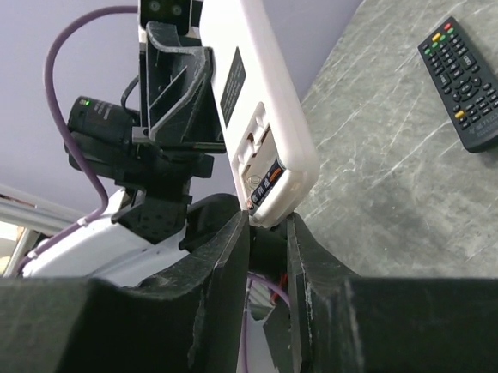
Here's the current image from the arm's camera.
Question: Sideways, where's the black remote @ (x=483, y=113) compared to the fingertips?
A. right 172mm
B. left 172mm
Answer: A

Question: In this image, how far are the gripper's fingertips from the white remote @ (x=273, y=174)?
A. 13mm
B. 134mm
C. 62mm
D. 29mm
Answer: D

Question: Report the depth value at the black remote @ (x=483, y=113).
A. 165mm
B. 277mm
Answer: B

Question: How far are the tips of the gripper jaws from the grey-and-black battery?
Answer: 14mm

